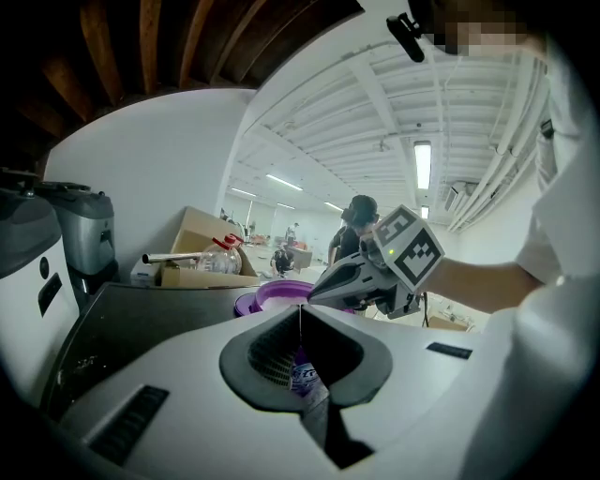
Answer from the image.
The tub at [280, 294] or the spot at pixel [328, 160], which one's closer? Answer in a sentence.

Pretty sure it's the tub at [280, 294].

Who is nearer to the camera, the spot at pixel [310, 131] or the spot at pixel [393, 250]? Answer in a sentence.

Pretty sure it's the spot at pixel [393, 250].

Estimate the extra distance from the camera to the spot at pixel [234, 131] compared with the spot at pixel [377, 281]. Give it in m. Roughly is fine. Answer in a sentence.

The spot at pixel [234, 131] is 1.0 m farther back.

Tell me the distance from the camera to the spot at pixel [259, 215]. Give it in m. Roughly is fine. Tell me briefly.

4.7 m, roughly.

